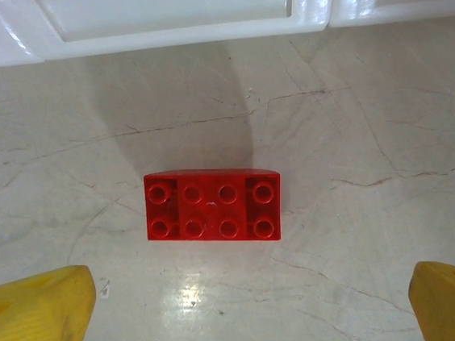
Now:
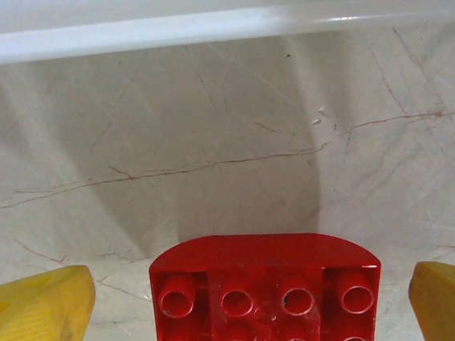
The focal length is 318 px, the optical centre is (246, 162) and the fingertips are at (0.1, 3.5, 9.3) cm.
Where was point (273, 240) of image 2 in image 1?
[222, 170]
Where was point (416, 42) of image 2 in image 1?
[304, 49]
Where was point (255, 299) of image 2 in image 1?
[203, 194]
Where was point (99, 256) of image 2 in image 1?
[116, 184]
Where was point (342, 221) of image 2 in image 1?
[267, 160]
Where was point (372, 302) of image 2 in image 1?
[272, 195]
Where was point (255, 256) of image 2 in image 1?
[207, 173]
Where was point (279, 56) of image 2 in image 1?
[224, 58]
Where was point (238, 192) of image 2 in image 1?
[201, 141]
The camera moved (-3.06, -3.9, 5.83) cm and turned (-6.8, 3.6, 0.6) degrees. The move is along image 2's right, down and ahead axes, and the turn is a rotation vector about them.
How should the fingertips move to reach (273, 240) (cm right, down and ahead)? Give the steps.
Same point in image 1: (222, 170)
Lens distortion: small
With the camera's turn undone = (222, 170) rotated by (6.8, -3.6, -0.6) degrees = (202, 132)
Parallax in y = 132 − 240 = -108 px
Pixels from centre = 132 − 162 = -30 px
Depth = (focal length × move down − pixels from centre × move ahead) ÷ parallax = (318 × (-3.9) − (-30) × 5.83) ÷ (-108) = (-1240.2 − (-174.9)) ÷ (-108) = -1065.3 ÷ (-108) = 9.9 cm
Right of the camera = (x − centre x) × depth ÷ focal length = (273 − 246) × 9.9 ÷ 318 = 0.8 cm
Down from the camera = (y − centre y) × depth ÷ focal length = (240 − 162) × 9.9 ÷ 318 = 2.4 cm
Offset = (right, down, depth) − fingertips = (0.8, 2.4, 9.9) − (0.1, 3.5, 9.3) = (0.7, -1.1, 0.6) cm
Is that point where the fingertips would close? maybe
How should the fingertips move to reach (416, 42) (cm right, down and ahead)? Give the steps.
Same point in image 1: (304, 49)
Lens distortion: small
With the camera's turn undone = (304, 49) rotated by (6.8, -3.6, -0.6) degrees = (285, 5)
Parallax in x = 285 − 416 = -131 px
Pixels from centre = 285 − 246 = 39 px
Depth = (focal length × move right − pixels from centre × move ahead) ÷ parallax = (318 × (-3.06) − 39 × 5.83) ÷ (-131) = (-973.08 − 227.37) ÷ (-131) = -1200.45 ÷ (-131) = 9.2 cm
Right of the camera = (x − centre x) × depth ÷ focal length = (416 − 246) × 9.2 ÷ 318 = 4.9 cm
Down from the camera = (y − centre y) × depth ÷ focal length = (42 − 162) × 9.2 ÷ 318 = -3.5 cm
Offset = (right, down, depth) − fingertips = (4.9, -3.5, 9.2) − (0.1, 3.5, 9.3) = (4.8, -7.0, -0.1) cm
Is that point where the fingertips would close? no
